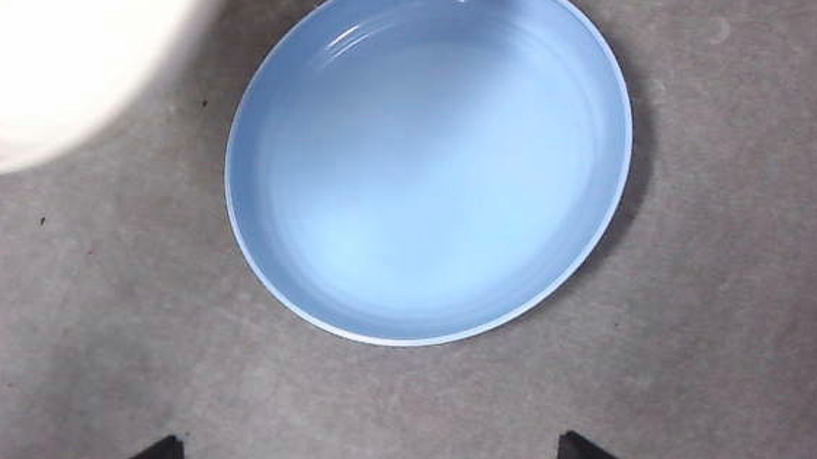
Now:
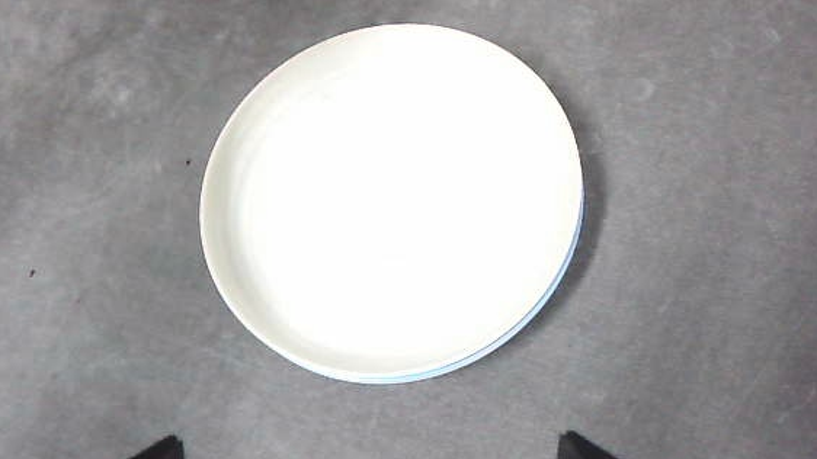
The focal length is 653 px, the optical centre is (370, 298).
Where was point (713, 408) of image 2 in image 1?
[773, 402]
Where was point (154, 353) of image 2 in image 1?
[168, 312]
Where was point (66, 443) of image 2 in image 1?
[78, 402]
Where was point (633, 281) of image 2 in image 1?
[692, 254]
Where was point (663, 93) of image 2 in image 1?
[741, 35]
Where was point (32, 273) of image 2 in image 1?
[43, 221]
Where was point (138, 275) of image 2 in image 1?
[152, 227]
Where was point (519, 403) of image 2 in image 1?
[555, 384]
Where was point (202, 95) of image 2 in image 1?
[220, 28]
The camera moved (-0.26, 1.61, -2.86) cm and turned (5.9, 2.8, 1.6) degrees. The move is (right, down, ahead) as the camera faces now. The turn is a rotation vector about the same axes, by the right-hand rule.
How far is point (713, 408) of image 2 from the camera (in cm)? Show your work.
Match in image 1: (773, 402)
Lens distortion: small
With the camera's turn undone = (773, 402) rotated by (-5.9, -2.8, -1.6) degrees = (742, 457)
Shift in y = 457 - 408 = 49 px
Pixels from centre = 457 - 298 = 159 px
Depth = (focal length * move down - pixels from centre * move ahead) / shift = (653 * 1.61 - 159 * (-2.86)) / 49 = (1051.33 - (-454.74)) / 49 = 1506.07 / 49 = 30.7 cm
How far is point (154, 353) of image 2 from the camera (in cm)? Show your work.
Match in image 1: (168, 312)
Lens distortion: small
With the camera's turn undone = (168, 312) rotated by (-5.9, -2.8, -1.6) degrees = (132, 387)
Shift in y = 387 - 353 = 34 px
Pixels from centre = 387 - 298 = 89 px
Depth = (focal length * move down - pixels from centre * move ahead) / shift = (653 * 1.61 - 89 * (-2.86)) / 34 = (1051.33 - (-254.54)) / 34 = 1305.87 / 34 = 38.4 cm
